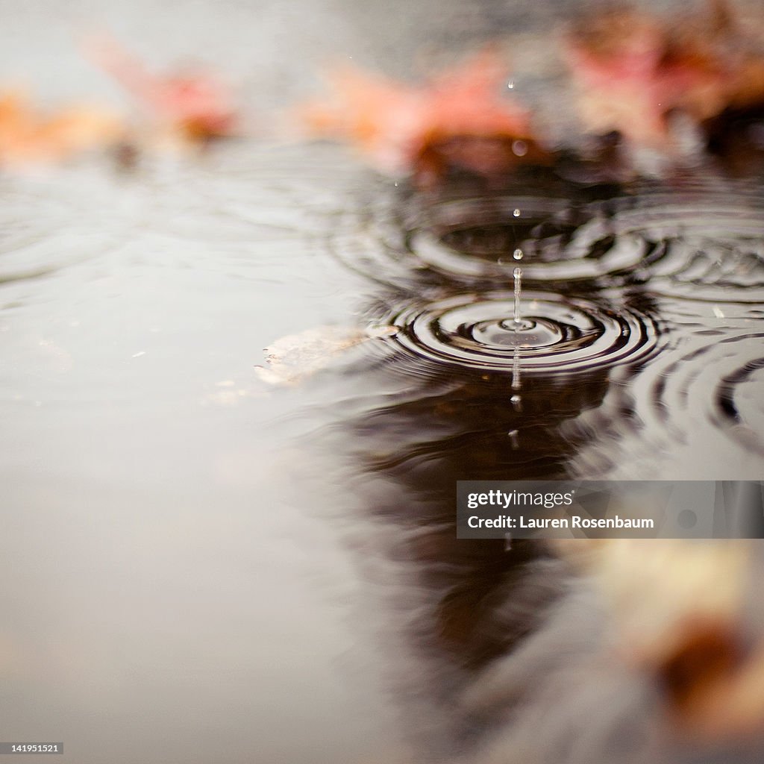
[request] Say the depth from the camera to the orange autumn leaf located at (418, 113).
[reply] roughly 59.8 cm
